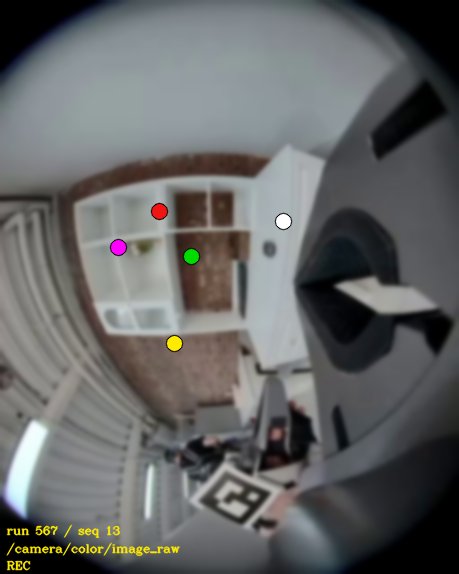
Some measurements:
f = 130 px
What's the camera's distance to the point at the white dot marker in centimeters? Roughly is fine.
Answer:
roughly 42 cm
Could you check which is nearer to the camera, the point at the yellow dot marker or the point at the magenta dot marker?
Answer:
the point at the magenta dot marker
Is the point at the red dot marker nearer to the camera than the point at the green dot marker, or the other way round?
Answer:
the point at the red dot marker
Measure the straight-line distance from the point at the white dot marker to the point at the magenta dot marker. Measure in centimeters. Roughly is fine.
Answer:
roughly 93 cm
